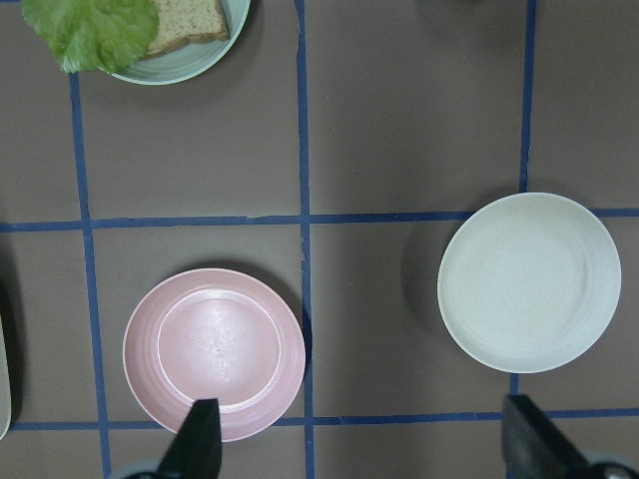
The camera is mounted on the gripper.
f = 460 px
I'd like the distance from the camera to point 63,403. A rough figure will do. 0.55 m.
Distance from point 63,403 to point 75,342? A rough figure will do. 0.08 m.
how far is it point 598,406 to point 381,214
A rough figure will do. 0.35 m.
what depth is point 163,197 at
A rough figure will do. 0.51 m.
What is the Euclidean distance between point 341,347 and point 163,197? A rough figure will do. 0.27 m.
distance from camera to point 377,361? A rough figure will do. 0.54 m.
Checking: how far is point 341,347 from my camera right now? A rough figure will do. 0.54 m.
